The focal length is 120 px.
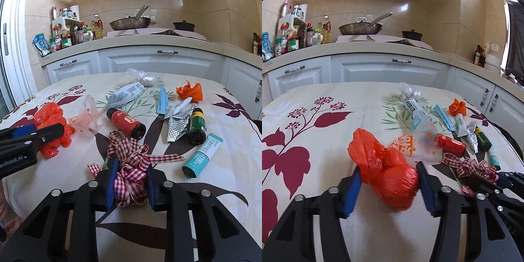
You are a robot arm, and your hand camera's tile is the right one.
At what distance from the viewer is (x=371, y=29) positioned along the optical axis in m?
0.61

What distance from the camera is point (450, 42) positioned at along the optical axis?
789mm

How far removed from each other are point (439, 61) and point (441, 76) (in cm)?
13.2

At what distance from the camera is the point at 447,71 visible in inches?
31.63

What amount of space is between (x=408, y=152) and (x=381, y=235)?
0.10 m

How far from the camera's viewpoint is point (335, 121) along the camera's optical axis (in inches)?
8.52

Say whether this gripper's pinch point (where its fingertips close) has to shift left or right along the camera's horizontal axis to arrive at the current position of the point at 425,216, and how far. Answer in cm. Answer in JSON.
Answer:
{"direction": "right", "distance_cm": 3.8}

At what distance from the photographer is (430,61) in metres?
0.71

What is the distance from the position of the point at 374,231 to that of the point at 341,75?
2.213ft

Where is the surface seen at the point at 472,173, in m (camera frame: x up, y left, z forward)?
(-0.057, -0.108, 0.136)

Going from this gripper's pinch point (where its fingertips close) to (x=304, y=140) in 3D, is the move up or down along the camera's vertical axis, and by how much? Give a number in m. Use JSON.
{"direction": "up", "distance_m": 0.025}

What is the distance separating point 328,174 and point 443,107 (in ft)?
1.05

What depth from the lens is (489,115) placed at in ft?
1.90

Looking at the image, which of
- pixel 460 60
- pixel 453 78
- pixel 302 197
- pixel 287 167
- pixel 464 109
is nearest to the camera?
pixel 302 197

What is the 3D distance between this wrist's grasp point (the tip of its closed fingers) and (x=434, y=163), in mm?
70

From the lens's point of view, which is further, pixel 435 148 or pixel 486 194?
pixel 435 148

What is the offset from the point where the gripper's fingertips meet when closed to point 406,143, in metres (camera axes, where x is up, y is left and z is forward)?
(0.023, -0.022, 0.033)

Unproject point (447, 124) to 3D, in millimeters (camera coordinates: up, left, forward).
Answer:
(14, -117, 245)

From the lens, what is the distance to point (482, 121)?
304 millimetres

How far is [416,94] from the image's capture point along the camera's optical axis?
314mm

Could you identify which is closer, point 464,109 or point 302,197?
point 302,197

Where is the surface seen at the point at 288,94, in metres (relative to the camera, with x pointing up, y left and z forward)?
(0.146, 0.402, 0.333)

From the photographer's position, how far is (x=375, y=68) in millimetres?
621

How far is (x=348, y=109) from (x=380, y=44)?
0.49 metres

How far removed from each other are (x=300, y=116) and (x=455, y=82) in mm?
931

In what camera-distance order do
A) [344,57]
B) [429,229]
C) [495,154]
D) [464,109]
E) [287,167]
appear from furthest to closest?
[344,57]
[464,109]
[495,154]
[287,167]
[429,229]

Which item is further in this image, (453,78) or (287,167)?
(453,78)
